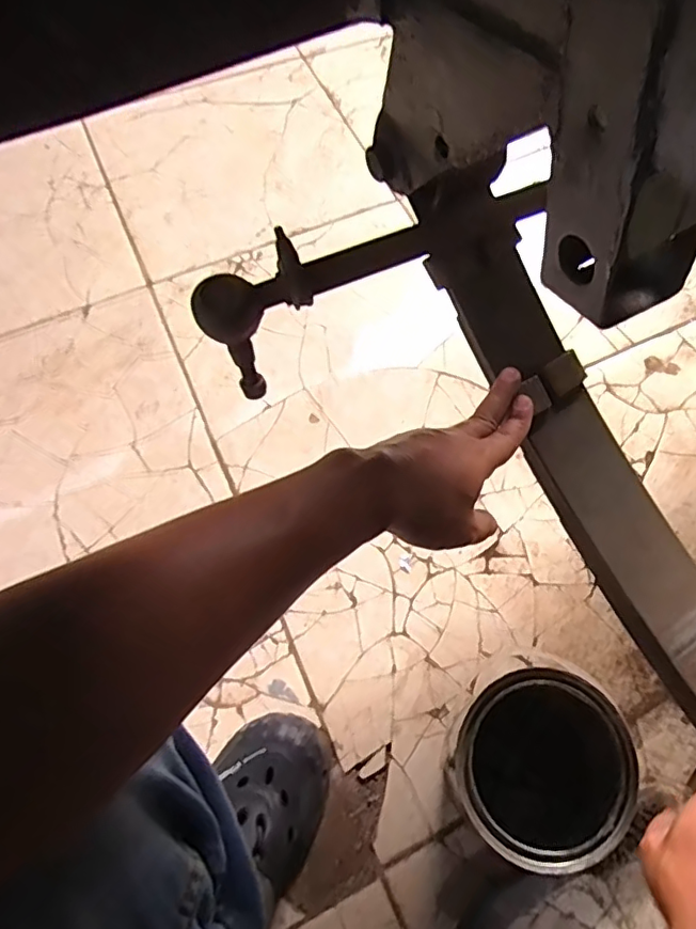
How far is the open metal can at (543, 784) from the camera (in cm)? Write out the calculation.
Opposite edges: (547, 666), (547, 876)
Real span ~ 19.8 cm
Span in the image = 876 - 666 = 210 px
Focal length ~ 600 px
Depth = focal length * real span / span in the image = 600 * 19.8 / 210 = 56.6 cm
